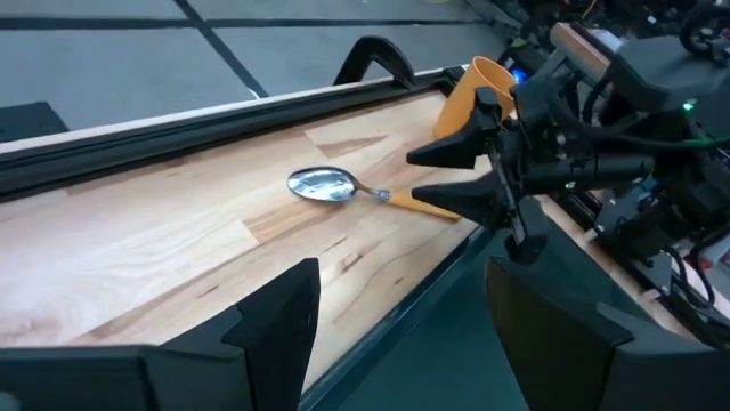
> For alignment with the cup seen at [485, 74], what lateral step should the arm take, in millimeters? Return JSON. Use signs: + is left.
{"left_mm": -133}
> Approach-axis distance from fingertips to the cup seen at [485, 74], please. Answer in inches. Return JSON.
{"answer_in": 15.3}
